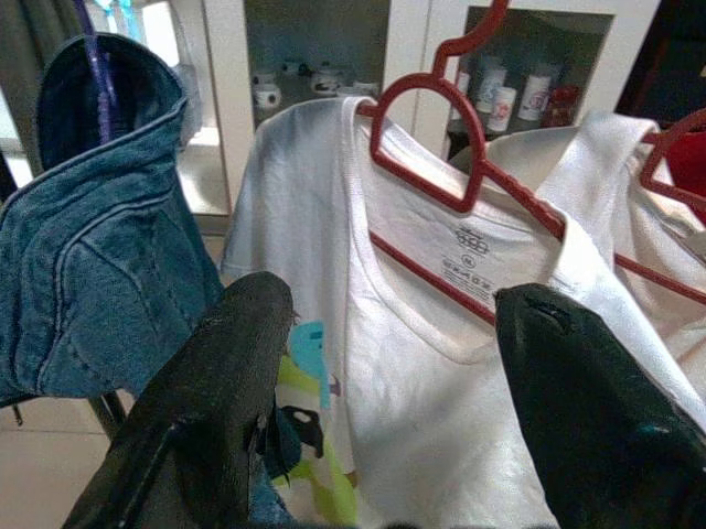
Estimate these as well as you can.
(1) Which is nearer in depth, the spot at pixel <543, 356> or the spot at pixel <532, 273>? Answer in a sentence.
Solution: Depth-wise, of the spot at pixel <543, 356> and the spot at pixel <532, 273>, the nearer is the spot at pixel <543, 356>.
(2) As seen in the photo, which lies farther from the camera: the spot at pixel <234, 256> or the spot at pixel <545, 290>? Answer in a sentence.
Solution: From the camera's viewpoint, the farther of the spot at pixel <234, 256> and the spot at pixel <545, 290> is the spot at pixel <234, 256>.
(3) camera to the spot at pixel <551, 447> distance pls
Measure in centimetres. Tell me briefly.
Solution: The depth of the spot at pixel <551, 447> is 7.9 cm.
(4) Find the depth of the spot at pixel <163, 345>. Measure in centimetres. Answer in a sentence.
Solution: As far as I can tell, the spot at pixel <163, 345> is 23.2 cm from the camera.
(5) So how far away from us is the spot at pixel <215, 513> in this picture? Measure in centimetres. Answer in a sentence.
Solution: The spot at pixel <215, 513> lies at roughly 6.6 cm from the camera.
